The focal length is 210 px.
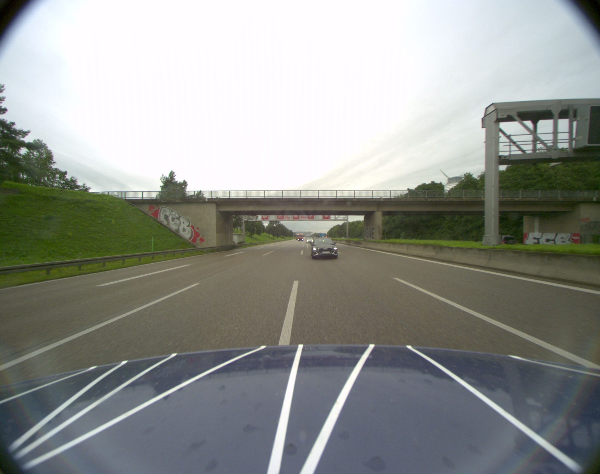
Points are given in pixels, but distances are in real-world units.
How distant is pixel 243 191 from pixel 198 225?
299 inches

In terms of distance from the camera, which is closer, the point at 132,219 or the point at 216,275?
the point at 216,275

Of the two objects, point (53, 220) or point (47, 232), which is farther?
point (53, 220)

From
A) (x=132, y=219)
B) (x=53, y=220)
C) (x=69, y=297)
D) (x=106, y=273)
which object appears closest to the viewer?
(x=69, y=297)

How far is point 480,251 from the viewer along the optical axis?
933 centimetres

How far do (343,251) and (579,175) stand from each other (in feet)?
143

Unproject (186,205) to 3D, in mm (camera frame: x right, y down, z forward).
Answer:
(-16664, -4893, 30590)

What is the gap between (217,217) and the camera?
2881 centimetres

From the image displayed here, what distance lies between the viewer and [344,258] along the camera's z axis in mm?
15108

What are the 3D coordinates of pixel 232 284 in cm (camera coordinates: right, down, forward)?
(-255, 167, 777)

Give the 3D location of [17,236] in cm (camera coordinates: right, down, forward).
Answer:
(-2155, -20, 1598)

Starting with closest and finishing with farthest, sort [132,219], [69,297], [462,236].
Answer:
1. [69,297]
2. [132,219]
3. [462,236]

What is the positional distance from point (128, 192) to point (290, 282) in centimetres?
3167

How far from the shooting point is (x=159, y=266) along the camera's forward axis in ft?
45.5

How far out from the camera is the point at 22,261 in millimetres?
14091

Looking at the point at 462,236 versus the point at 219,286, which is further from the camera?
the point at 462,236

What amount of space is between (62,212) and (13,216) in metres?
2.99

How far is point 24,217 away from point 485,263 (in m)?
32.3

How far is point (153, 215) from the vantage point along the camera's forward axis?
28.6 meters

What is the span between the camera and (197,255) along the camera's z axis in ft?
71.8

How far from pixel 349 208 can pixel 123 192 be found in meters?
30.5

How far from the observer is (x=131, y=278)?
980cm

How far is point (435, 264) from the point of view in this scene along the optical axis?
11.1 metres
